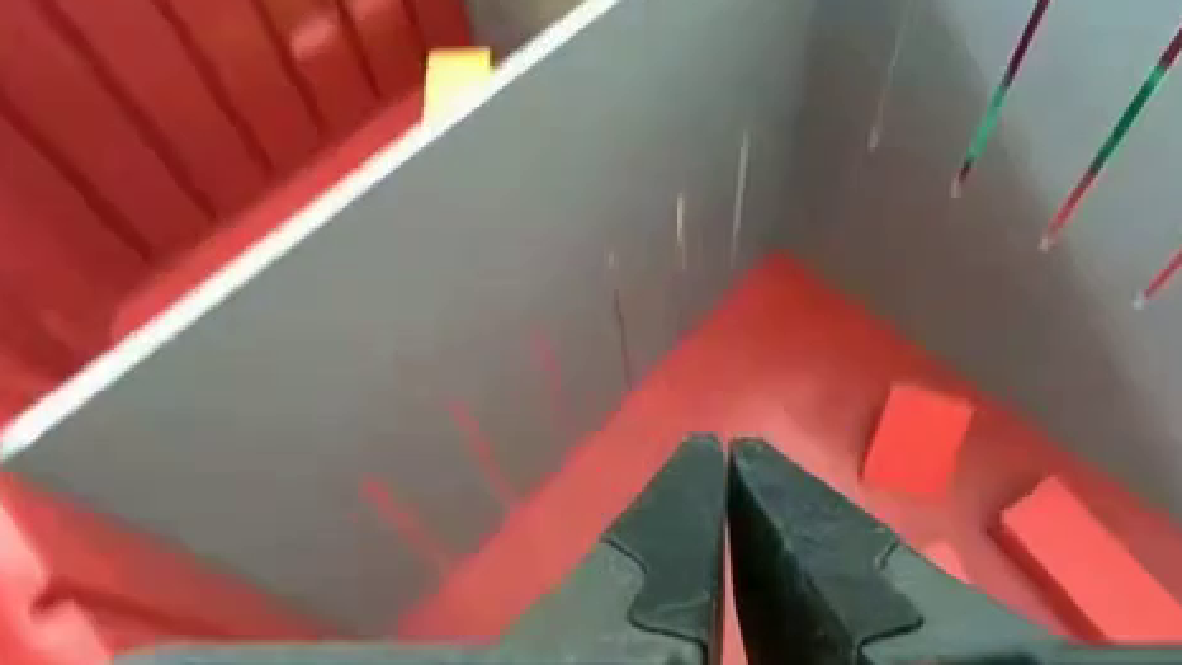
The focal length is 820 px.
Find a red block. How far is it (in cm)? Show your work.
Pixel: (927, 417)
Edges: (901, 490), (934, 392)
Apparent size = sqrt((934 - 901)**2 + (490 - 392)**2) = 103 px
Physical size ~ 3.9 cm
Depth = focal length * physical size / apparent size = 820 * 3.9 / 103 = 31.0 cm
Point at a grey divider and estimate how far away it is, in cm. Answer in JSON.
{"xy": [272, 397], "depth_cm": 16.3}
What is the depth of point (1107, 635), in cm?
26.4
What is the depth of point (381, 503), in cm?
22.2
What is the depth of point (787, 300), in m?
0.345
